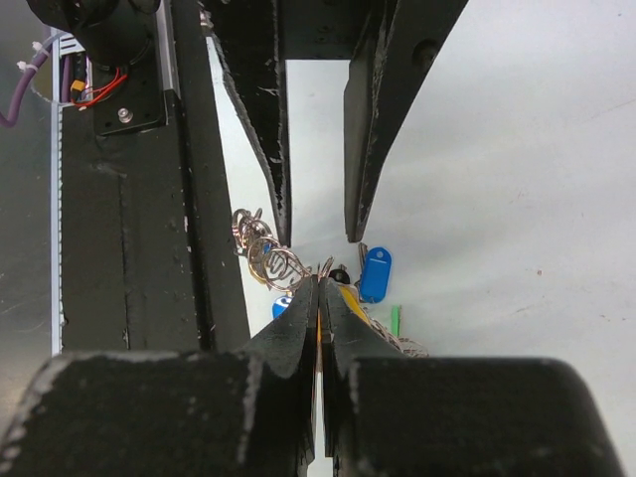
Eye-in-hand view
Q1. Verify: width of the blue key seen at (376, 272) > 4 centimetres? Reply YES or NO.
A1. NO

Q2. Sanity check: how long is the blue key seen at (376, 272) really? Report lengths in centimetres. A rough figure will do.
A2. The span of the blue key seen at (376, 272) along its longest direction is 5 centimetres.

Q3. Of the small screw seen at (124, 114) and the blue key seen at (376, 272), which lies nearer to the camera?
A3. Of the small screw seen at (124, 114) and the blue key seen at (376, 272), the lower depth value goes to the blue key.

